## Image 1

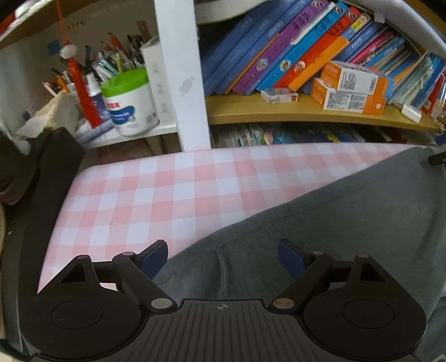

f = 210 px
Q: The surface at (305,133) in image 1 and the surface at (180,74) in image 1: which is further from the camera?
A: The more distant is the surface at (305,133) in image 1.
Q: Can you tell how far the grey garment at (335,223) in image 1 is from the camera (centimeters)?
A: 18.8 cm, roughly.
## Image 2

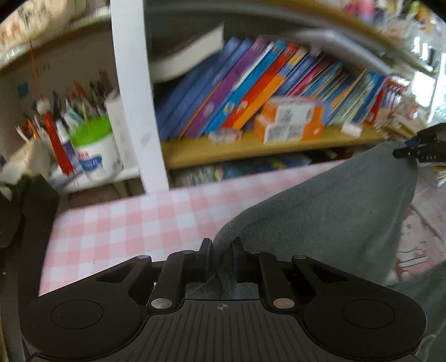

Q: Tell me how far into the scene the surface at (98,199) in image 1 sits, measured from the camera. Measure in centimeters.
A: Approximately 23.9 cm.
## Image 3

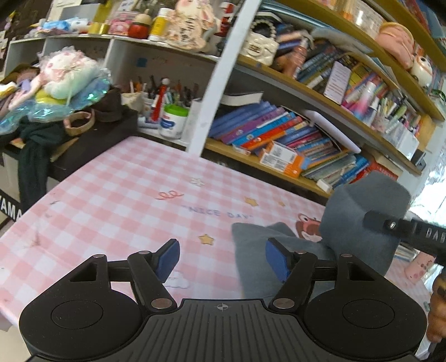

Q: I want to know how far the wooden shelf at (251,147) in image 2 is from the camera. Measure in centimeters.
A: Estimated at 36.7 cm.
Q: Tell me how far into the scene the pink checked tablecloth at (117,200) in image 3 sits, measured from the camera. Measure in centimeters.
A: About 33.0 cm from the camera.
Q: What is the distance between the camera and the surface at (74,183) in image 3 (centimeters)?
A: It's 31.4 cm away.
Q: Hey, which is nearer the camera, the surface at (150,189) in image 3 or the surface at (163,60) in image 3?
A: Going with the surface at (150,189) in image 3.
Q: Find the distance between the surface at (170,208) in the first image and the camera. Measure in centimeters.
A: Close to 22.7 cm.
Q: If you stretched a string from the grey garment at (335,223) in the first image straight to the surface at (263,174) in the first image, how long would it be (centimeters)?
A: Around 10.5 cm.
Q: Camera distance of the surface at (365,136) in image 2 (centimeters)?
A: 44.6 cm, roughly.
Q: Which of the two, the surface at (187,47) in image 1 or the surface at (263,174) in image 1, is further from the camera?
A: The surface at (263,174) in image 1, by depth.
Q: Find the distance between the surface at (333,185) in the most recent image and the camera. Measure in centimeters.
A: About 74.0 cm from the camera.
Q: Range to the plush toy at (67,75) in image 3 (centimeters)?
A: Depth: 35.0 cm.
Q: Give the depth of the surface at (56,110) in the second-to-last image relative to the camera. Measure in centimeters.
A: The surface at (56,110) in the second-to-last image sits about 33.1 cm away.
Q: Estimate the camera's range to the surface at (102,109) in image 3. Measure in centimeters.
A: I'd say 44.6 cm.
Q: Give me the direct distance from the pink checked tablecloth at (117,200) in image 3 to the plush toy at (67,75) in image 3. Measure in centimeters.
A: 37.3 cm or so.
